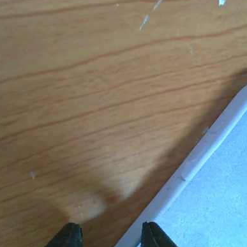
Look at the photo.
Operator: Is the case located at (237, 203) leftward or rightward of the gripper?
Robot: Right
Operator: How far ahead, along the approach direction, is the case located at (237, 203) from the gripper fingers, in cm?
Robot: 2.5 centimeters
